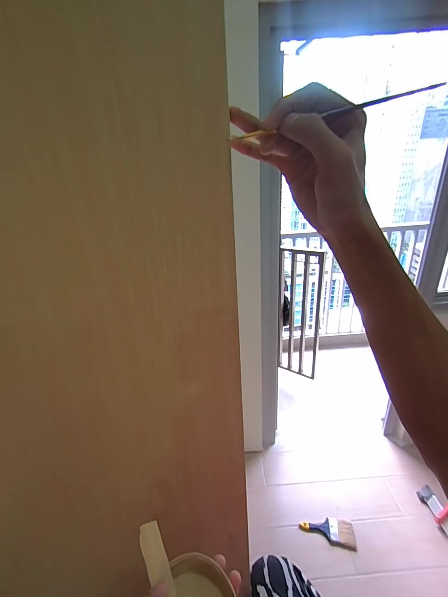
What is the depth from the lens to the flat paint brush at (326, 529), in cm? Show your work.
Edge pixels: (299, 523), (356, 539)
Physical size across the line of sight ~ 27.8 cm
Size in the image = sqrt((356 - 299)**2 + (539 - 523)**2) = 59 px
Focal length ~ 280 px
Distance = focal length * physical size / size in the image = 280 * 27.8 / 59 = 131.9 cm
